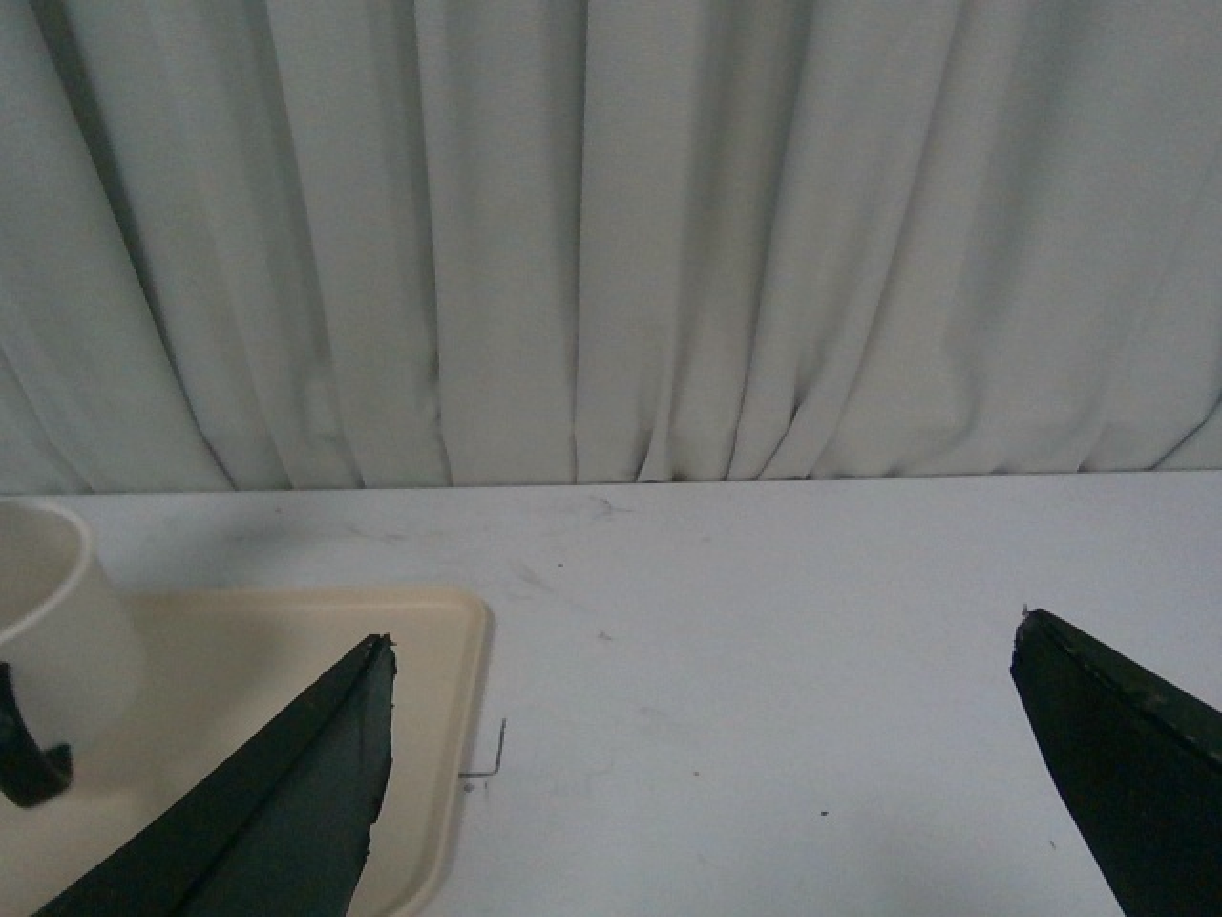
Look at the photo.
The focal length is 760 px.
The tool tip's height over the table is 26 cm.
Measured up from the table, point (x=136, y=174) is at 25 cm.
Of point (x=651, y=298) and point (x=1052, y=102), point (x=1052, y=102) is higher.
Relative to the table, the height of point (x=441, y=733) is 0 cm.
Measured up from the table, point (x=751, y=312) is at 15 cm.
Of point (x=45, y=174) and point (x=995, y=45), point (x=995, y=45) is higher.
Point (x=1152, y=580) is 0 cm above the table.
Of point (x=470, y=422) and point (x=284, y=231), point (x=470, y=422) is lower.
